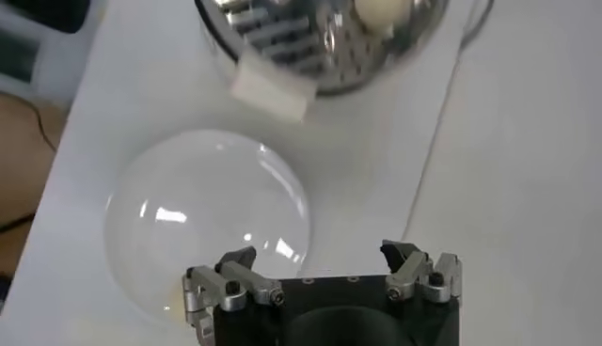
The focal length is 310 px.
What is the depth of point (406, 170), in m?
0.602
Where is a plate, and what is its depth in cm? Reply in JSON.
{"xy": [207, 226], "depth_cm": 50.2}
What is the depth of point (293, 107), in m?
0.344
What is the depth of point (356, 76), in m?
0.402
